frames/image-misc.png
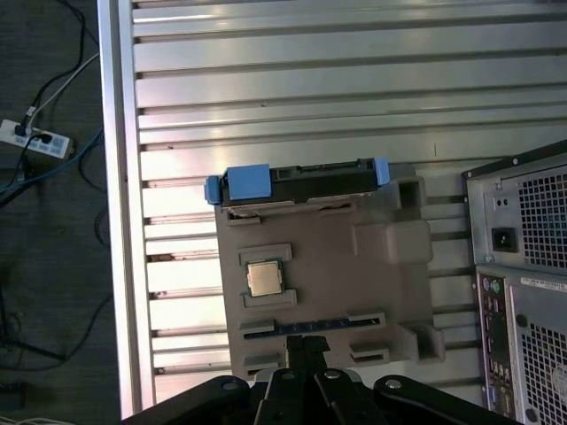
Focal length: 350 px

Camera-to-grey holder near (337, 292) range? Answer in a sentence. The grey holder near (337, 292) sits 369 mm from the camera.
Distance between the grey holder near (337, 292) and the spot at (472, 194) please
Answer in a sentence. The distance of the grey holder near (337, 292) from the spot at (472, 194) is about 180 mm.
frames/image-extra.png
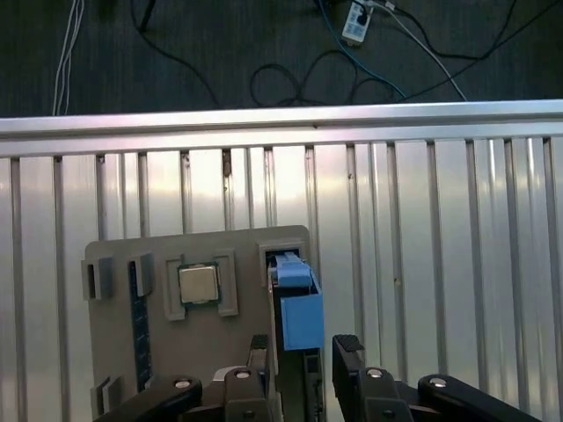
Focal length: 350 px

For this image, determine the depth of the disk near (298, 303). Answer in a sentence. The z-distance from the camera to the disk near (298, 303) is 172 mm.
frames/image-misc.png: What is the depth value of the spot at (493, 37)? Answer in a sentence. By my estimate, the spot at (493, 37) is 391 mm from the camera.
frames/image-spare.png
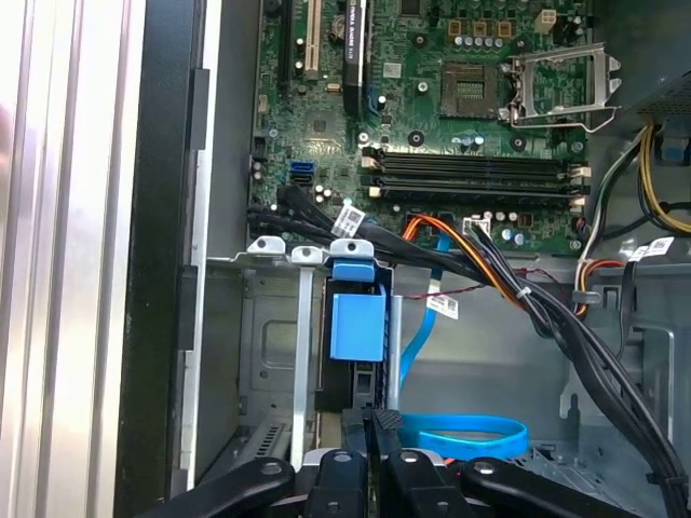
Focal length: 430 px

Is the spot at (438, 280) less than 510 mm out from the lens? Yes
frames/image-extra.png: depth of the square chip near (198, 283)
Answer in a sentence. The camera is separated from the square chip near (198, 283) by 308 mm.
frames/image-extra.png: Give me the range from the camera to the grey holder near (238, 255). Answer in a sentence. The range from the camera to the grey holder near (238, 255) is 321 mm.
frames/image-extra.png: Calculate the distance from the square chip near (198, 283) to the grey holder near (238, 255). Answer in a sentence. Measured point to point, the square chip near (198, 283) and the grey holder near (238, 255) are 44 mm apart.
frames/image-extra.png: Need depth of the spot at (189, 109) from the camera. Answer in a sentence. The range from the camera to the spot at (189, 109) is 1176 mm.
